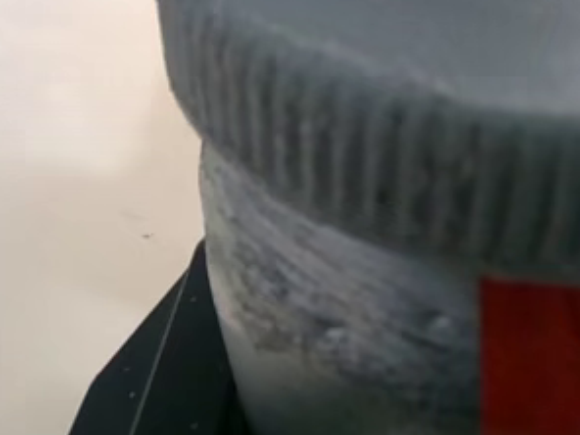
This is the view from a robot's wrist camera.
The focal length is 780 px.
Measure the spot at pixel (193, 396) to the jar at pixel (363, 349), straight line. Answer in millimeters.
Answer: 17 mm
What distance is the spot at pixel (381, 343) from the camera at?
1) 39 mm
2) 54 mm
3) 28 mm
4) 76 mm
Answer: 2)
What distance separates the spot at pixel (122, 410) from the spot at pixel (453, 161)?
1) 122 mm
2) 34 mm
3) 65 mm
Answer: 2)
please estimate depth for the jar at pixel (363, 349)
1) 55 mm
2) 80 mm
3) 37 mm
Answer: 1)
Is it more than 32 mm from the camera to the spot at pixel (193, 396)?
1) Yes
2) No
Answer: 1)
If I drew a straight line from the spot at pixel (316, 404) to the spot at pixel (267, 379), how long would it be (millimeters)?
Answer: 5 mm
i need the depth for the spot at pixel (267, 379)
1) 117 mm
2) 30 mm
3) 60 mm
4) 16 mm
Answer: 3)
